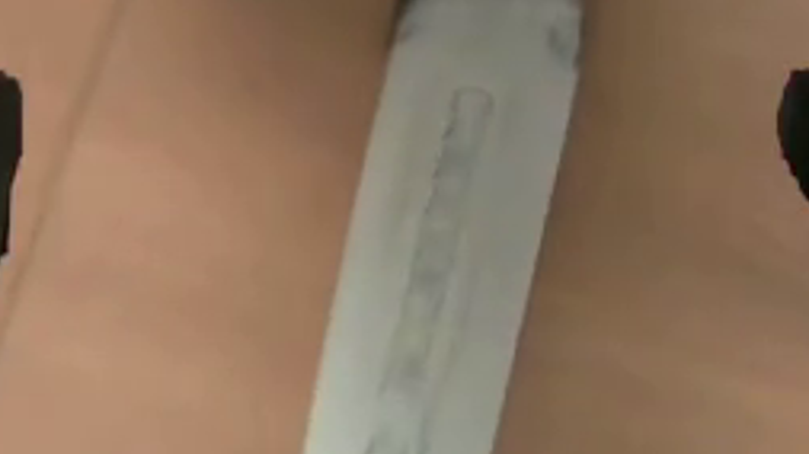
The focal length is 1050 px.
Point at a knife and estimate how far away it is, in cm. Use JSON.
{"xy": [481, 158], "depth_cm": 22.6}
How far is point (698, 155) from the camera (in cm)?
24.2
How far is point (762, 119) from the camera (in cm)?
24.4
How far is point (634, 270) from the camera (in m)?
0.24
